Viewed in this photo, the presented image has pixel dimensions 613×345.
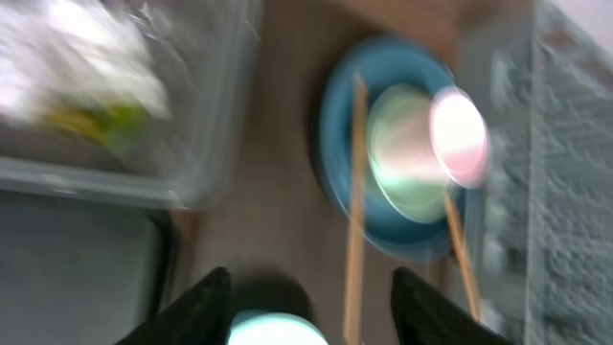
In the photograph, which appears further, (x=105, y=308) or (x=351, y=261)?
(x=351, y=261)

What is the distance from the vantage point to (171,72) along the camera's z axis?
227mm

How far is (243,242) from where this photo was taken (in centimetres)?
25.8

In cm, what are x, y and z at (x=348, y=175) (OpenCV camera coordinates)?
(3.7, 0.2, 29.0)

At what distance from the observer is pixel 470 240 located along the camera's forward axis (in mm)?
348

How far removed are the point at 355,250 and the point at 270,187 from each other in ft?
0.371

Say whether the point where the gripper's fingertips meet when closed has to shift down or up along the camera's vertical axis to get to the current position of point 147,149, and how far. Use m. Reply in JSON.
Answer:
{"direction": "up", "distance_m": 0.051}

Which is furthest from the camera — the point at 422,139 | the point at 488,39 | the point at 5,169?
the point at 488,39

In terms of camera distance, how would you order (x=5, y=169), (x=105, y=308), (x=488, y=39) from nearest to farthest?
(x=5, y=169) < (x=105, y=308) < (x=488, y=39)

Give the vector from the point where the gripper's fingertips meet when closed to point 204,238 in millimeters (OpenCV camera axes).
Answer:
(-80, 17, 147)

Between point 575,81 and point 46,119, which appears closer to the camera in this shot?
point 46,119

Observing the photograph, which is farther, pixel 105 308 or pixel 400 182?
pixel 400 182

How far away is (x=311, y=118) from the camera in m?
0.300

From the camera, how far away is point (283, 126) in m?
0.284

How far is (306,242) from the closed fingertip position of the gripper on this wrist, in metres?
0.195

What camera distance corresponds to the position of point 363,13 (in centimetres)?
33.8

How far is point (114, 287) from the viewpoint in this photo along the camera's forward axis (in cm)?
20.9

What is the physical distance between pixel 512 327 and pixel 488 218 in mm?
108

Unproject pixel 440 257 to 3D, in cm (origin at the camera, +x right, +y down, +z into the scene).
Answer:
(15.5, 9.9, 36.4)

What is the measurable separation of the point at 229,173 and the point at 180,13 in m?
0.123

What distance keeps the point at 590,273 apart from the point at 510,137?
0.247 metres

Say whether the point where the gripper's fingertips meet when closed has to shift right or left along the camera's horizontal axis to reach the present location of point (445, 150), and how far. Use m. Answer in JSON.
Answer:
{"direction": "right", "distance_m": 0.114}

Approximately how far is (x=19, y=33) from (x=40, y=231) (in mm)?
115

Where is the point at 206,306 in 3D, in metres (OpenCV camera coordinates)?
(-0.024, 0.031, 0.073)

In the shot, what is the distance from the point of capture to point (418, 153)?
0.868ft

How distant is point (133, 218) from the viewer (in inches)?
8.56

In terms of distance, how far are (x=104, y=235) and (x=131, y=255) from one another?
0.022 m
